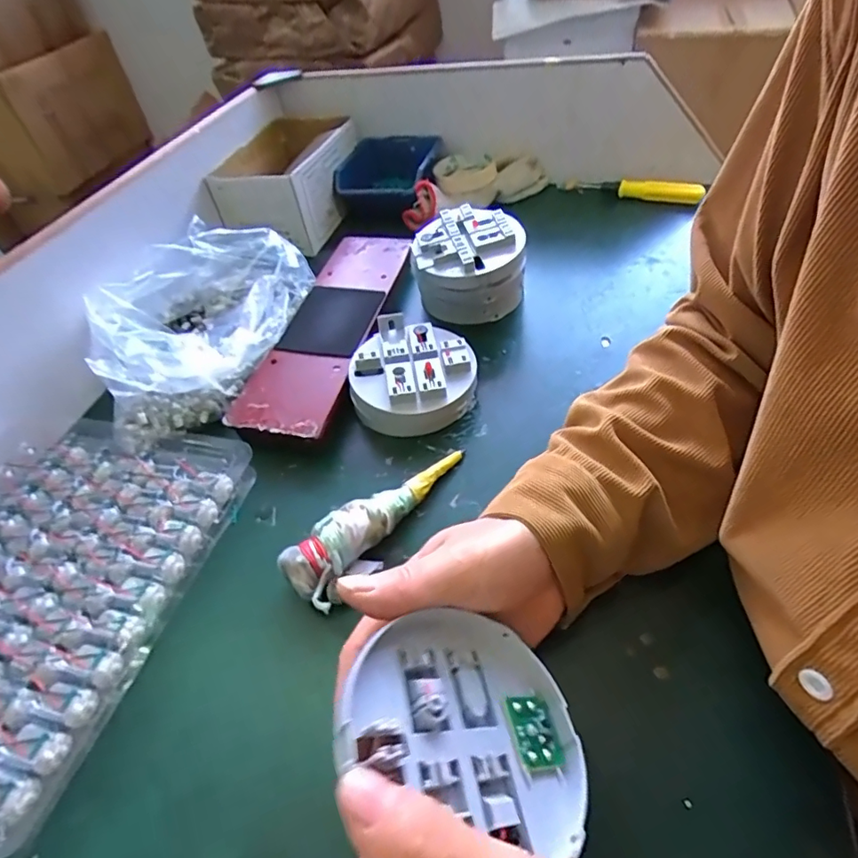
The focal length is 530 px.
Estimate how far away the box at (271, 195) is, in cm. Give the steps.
Edges: (204, 182), (333, 182)
Actual span ≈ 16.6 cm
Span in pixels = 333 - 204 = 129 px
Distance = focal length · actual span / span in pixels = 530 · 16.6 / 129 = 68.2 cm
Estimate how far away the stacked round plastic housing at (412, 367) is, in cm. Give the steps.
Edges: (347, 376), (477, 376)
Actual span ≈ 10.9 cm
Span in pixels = 477 - 347 = 130 px
Distance = focal length · actual span / span in pixels = 530 · 10.9 / 130 = 44.4 cm
